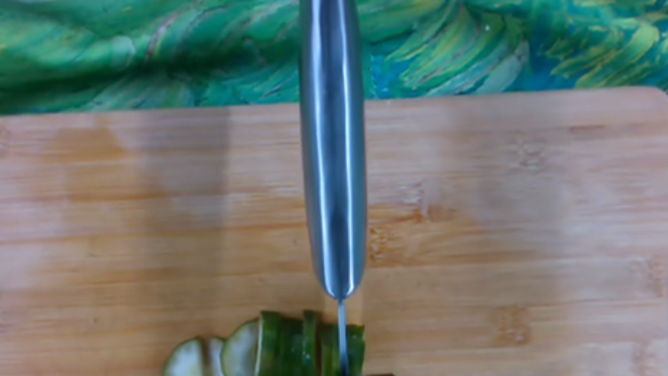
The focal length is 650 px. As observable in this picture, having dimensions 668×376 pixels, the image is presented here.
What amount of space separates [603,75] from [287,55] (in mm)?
150

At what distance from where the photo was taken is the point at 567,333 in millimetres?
297

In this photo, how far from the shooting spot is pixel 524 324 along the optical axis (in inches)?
11.73

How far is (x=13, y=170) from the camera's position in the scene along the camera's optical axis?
1.000ft

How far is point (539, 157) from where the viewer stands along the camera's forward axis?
0.298 metres

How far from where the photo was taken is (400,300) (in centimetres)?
30.0

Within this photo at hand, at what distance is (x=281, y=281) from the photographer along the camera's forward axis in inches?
11.87

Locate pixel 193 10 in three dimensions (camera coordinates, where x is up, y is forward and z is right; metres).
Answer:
(0.078, 0.292, -0.062)

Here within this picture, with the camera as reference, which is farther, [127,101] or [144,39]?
[127,101]

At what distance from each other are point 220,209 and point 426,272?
0.328 ft

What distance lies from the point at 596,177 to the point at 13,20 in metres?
0.269

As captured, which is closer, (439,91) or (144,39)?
(144,39)

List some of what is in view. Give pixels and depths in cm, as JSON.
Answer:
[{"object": "cucumber", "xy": [262, 359], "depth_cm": 28.8}, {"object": "knife", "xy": [334, 136], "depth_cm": 15.3}]

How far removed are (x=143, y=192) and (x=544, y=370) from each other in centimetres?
20.4

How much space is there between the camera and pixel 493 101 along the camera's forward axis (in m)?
0.300

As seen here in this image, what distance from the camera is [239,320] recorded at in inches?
11.88

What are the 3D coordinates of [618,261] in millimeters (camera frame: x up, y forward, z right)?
(-34, 297, 131)
